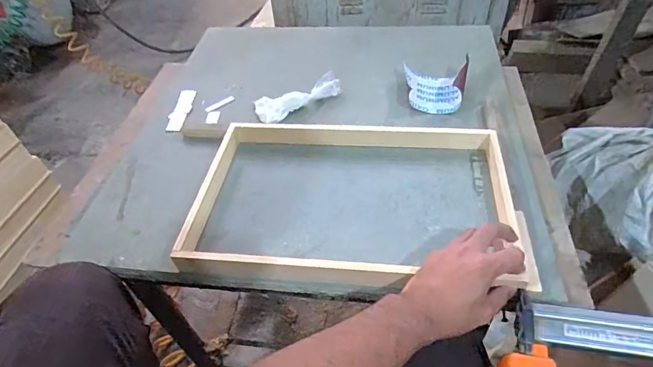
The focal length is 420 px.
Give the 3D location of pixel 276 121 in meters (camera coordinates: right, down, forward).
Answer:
(-0.080, -0.100, 0.675)

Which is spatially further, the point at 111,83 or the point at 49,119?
the point at 111,83

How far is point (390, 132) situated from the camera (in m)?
0.641

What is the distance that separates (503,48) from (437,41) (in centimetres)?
82.7

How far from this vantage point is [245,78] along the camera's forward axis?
2.543 feet

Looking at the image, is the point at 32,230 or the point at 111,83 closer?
the point at 32,230

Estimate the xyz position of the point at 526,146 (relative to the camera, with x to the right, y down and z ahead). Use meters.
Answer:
(0.289, -0.054, 0.605)

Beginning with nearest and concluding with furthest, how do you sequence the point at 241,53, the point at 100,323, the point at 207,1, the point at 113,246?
the point at 100,323
the point at 113,246
the point at 241,53
the point at 207,1

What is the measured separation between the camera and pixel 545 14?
5.286ft

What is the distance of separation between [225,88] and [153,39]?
1.227 meters

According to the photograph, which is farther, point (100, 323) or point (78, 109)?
point (78, 109)

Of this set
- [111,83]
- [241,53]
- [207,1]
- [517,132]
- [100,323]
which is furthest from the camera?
[207,1]

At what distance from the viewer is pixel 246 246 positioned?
514mm

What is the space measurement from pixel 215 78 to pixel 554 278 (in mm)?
633

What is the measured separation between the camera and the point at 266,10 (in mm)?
1851

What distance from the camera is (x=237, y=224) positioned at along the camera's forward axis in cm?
53.6

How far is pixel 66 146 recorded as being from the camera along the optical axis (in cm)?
137.1

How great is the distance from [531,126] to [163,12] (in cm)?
187.5

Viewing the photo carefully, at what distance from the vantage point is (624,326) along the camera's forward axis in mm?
397

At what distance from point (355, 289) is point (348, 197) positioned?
131 mm

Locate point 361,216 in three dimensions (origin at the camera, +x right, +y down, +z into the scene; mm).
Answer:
(44, 42, 535)

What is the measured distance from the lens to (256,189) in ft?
1.906

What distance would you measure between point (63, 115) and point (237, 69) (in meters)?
0.935
